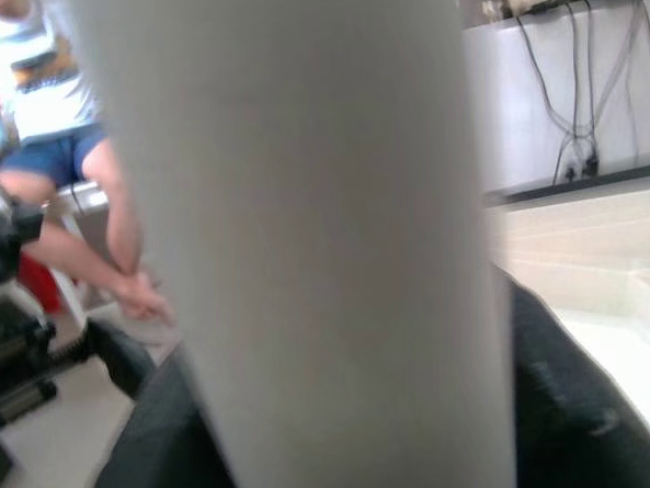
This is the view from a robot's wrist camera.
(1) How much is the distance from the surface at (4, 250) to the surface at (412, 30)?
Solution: Approximately 8.8 in.
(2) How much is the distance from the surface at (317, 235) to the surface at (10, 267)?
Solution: Approximately 8.4 in.
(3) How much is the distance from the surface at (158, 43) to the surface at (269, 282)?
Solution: Approximately 1.3 in.
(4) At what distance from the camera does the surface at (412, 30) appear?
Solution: Approximately 2.0 in.
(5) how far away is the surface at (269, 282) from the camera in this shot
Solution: Approximately 2.3 in.
